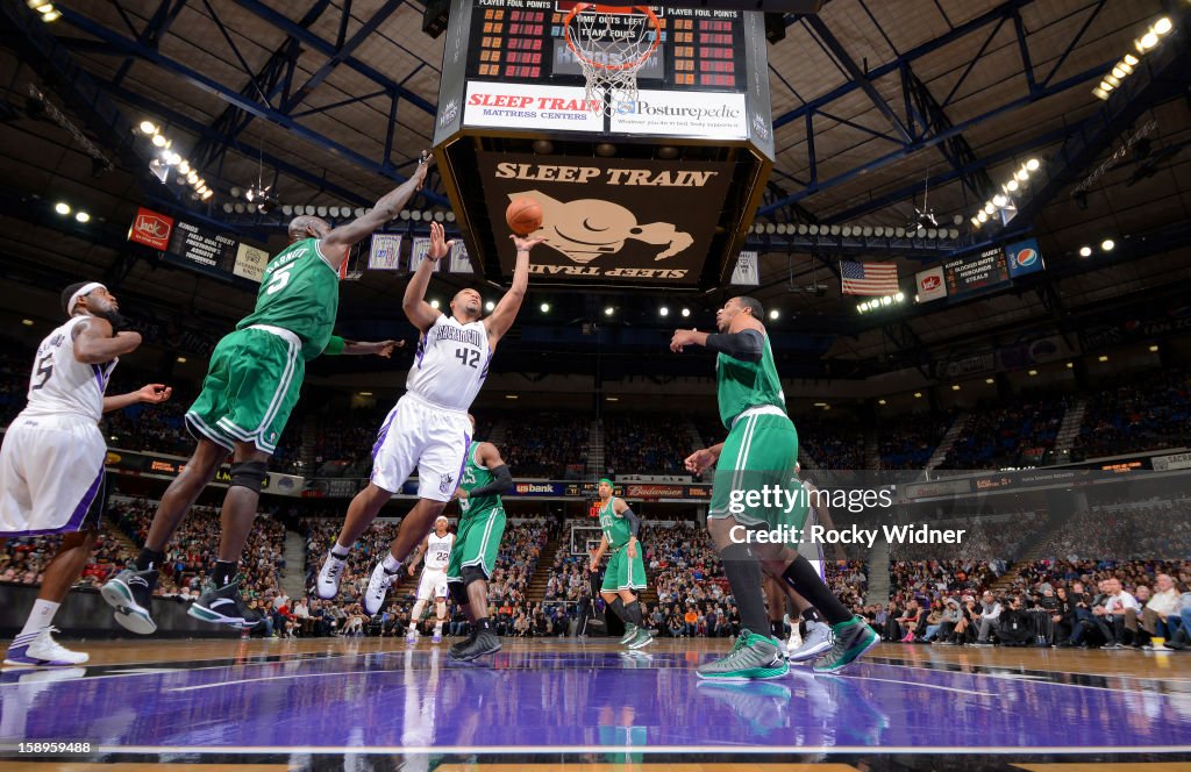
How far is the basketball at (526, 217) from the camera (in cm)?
456.6
